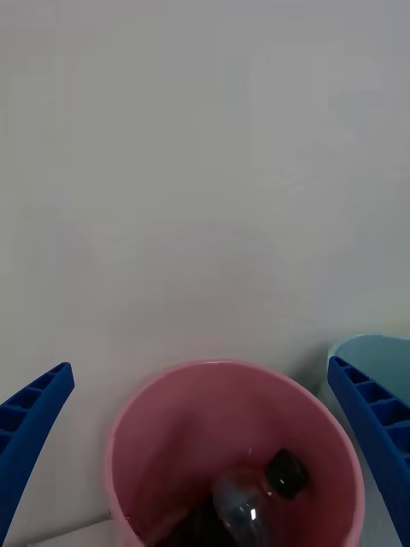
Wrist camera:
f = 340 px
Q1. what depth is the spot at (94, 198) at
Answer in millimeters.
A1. About 216 millimeters from the camera.

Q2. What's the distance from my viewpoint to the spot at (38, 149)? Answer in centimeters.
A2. 19.5 centimeters, roughly.

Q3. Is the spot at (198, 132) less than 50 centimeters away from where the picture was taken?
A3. yes

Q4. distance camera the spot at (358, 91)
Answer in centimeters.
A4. Approximately 23.8 centimeters.

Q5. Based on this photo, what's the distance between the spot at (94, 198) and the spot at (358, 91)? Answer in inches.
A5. Looks like 7.9 inches.

